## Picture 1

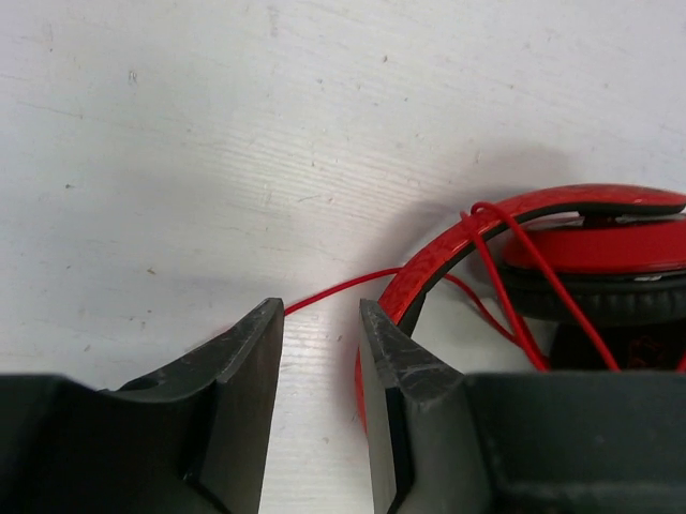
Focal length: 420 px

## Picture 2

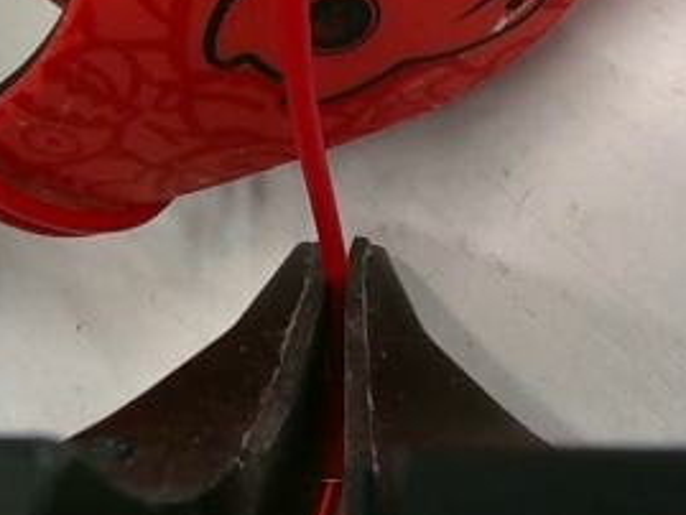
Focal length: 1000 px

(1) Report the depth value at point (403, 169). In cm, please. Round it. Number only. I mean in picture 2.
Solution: 15
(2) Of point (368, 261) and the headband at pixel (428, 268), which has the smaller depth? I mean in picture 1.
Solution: headband at pixel (428, 268)
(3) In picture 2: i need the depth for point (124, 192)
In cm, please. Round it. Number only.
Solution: 13
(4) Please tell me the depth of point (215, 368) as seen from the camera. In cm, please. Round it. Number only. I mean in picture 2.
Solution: 10
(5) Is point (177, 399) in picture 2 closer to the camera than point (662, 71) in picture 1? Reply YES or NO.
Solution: YES
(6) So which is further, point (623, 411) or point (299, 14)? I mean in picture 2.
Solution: point (623, 411)
